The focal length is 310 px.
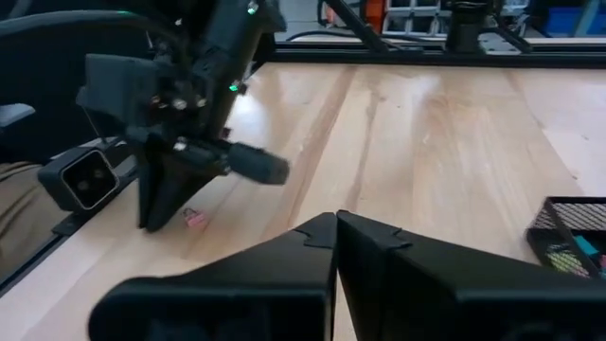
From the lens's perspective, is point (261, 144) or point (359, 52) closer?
point (261, 144)

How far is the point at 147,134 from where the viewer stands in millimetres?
215

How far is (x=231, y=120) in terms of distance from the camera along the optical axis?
0.413 meters

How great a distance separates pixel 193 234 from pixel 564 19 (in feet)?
12.167

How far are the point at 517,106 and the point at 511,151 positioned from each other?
11.3 centimetres

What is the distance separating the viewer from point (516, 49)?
1.630 feet

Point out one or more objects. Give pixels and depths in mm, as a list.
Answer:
- small pink clip [197, 218]: 270 mm

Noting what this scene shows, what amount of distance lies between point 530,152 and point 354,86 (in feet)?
0.831

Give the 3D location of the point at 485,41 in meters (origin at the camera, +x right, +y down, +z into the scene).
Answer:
(0.310, -0.224, 0.520)

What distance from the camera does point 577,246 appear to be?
17.8 centimetres

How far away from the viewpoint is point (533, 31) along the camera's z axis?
116.37 inches

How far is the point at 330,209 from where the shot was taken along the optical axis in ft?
0.875

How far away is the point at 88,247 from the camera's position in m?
0.250

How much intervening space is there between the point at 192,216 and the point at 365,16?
7.414 feet

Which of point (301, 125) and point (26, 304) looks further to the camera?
point (301, 125)

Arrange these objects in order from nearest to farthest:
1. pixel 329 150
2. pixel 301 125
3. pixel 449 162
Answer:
pixel 449 162 → pixel 329 150 → pixel 301 125

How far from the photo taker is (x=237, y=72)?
232 millimetres

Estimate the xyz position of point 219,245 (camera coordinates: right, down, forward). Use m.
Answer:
(-0.068, 0.059, 0.243)
